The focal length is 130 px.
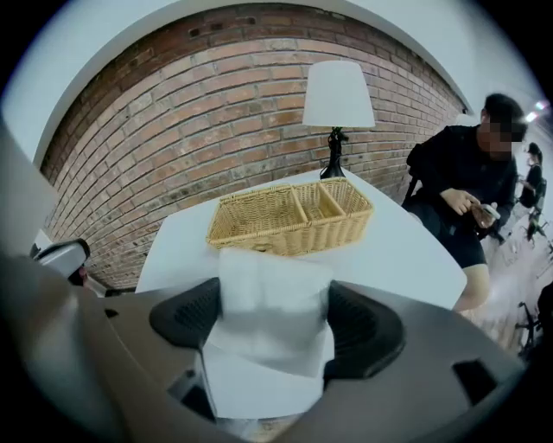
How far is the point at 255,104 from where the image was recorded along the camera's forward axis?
379 millimetres

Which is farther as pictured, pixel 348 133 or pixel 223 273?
pixel 348 133

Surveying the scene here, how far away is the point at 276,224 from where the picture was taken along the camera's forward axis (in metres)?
0.33

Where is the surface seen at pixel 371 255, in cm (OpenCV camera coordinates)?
(19.4, 7.5, 22.1)

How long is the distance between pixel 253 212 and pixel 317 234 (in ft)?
0.57

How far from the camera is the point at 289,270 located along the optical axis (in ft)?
0.26

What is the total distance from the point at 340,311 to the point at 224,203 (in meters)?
0.29

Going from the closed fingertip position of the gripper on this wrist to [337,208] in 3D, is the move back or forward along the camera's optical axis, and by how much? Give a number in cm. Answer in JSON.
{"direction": "forward", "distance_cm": 11.2}

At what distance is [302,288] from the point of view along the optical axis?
0.07 metres

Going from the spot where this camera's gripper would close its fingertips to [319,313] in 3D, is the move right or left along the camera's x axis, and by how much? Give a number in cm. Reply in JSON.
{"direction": "right", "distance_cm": 3.6}

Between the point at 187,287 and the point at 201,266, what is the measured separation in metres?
0.26

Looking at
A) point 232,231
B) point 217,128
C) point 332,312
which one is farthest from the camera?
point 217,128

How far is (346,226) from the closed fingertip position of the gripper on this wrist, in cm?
17.3

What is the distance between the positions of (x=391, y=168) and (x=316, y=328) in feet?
3.70

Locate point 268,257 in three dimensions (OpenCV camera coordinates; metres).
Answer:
(-0.005, 0.027, 0.087)

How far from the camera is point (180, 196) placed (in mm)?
524

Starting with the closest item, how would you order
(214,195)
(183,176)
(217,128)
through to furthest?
1. (217,128)
2. (183,176)
3. (214,195)

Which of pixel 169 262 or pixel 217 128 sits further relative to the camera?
pixel 217 128

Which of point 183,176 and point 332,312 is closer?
point 332,312

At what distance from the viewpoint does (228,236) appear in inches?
11.66

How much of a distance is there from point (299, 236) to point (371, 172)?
819mm

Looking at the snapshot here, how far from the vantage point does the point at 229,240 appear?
0.662 feet

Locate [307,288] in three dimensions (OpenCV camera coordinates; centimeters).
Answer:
(2.0, 4.4, 7.5)

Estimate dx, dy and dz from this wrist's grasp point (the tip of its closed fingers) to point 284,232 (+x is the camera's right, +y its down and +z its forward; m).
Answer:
(0.022, -0.031, 0.095)

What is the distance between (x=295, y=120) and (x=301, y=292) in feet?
1.89

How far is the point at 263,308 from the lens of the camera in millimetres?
74

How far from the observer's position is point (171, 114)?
0.32 m
